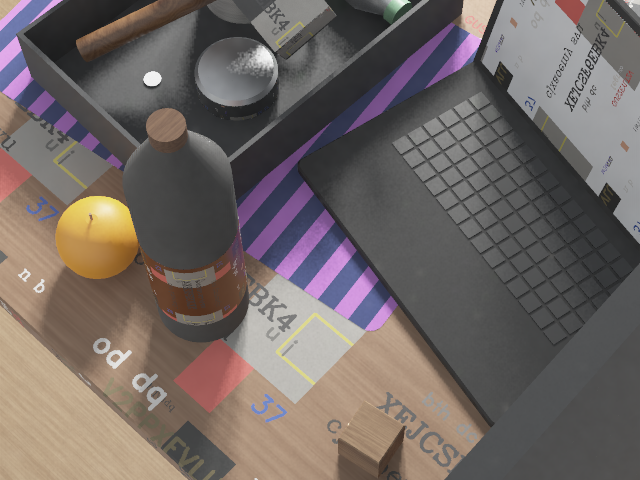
Checking: how far is the block at [371, 439] from the bottle at [187, 229], in metres?
0.26 m
From the camera, how far is the block at [371, 439], in metres?
1.17 m
Checking: how far is the laptop at [502, 192] from my camera right now, in metres?
1.31 m
Is the bottle at [187, 229] located more distant from the camera compared to the spot at pixel [583, 47]? Yes or no?
No
distance camera the can at [237, 78]
Use metres.
1.35 m
Let me check the distance from the can at [237, 78] to the laptop at [502, 192]. Use metres.
0.29 m
